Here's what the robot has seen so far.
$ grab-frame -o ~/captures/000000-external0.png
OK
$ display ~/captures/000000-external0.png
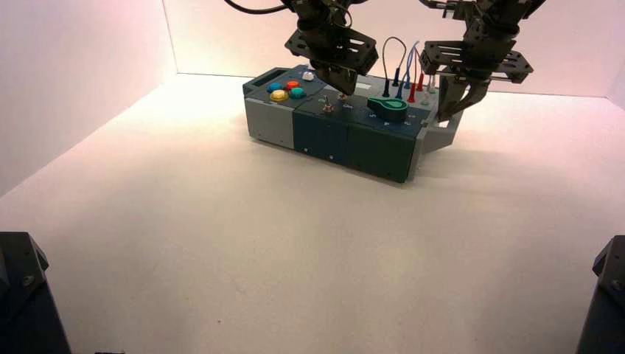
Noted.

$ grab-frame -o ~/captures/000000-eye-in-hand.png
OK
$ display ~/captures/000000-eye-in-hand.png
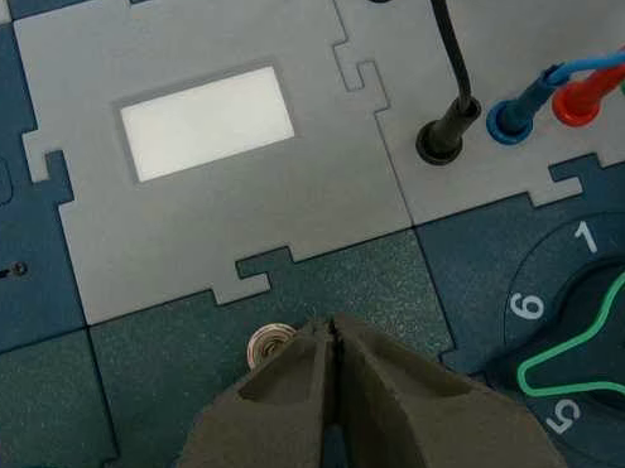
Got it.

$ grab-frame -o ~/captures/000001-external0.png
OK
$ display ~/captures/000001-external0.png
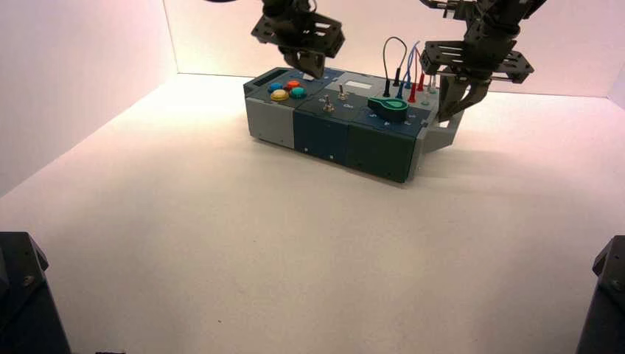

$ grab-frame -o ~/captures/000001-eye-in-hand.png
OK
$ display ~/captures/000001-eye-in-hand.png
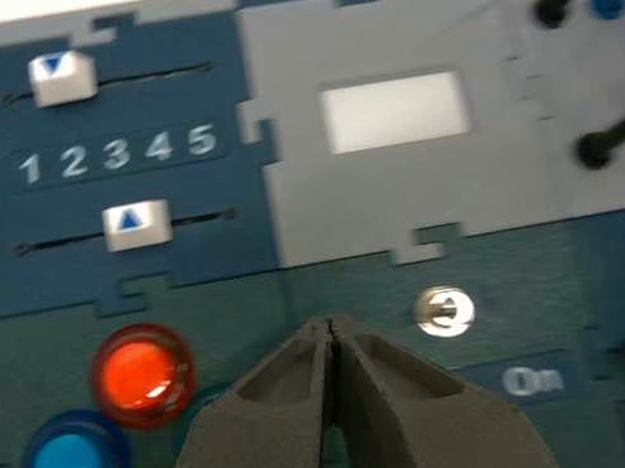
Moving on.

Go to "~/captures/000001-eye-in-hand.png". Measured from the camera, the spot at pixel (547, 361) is 18 cm away.
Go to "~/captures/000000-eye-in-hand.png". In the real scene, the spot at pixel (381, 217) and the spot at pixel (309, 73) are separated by 5 cm, point to point.
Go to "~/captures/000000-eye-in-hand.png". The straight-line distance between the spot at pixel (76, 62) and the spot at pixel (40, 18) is 2 cm.
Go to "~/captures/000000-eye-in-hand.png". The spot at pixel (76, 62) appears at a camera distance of 17 cm.
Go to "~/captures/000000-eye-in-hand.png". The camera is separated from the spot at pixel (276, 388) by 9 cm.
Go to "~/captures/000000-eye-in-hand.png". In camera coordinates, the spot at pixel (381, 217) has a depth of 16 cm.
